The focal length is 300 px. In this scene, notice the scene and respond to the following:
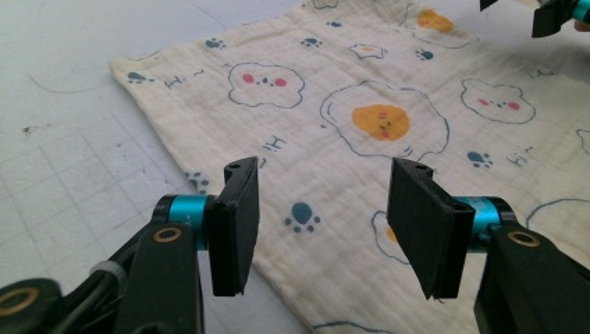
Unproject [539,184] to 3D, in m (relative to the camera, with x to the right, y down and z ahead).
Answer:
(0.146, 0.010, 0.179)

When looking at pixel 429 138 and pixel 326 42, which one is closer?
pixel 429 138

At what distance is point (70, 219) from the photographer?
0.136m

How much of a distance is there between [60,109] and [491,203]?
221 millimetres

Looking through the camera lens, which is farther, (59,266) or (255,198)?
(59,266)

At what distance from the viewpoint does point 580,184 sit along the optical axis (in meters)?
0.183

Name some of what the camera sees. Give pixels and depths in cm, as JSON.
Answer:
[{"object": "cloth", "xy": [362, 117], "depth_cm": 20.2}]

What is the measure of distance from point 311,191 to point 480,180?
4.04 inches

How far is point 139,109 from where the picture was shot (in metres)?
0.186

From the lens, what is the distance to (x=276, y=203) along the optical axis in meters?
0.152

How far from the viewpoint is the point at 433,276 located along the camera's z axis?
0.073m

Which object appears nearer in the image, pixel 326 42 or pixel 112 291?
pixel 112 291

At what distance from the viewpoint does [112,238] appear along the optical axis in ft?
0.433

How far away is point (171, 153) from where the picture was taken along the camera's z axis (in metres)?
0.166

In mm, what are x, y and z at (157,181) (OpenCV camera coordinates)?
(-70, 7, 154)

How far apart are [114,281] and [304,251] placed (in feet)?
0.286

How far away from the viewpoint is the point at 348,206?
0.509 ft
